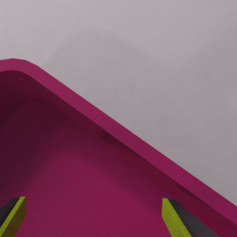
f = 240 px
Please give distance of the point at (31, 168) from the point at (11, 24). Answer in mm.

about 123 mm

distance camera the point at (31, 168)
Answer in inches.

about 6.2 in

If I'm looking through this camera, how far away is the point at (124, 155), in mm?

about 155 mm

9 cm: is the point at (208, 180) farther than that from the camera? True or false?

true

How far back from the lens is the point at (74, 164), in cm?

about 16.0 cm

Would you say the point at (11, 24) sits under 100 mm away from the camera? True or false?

false

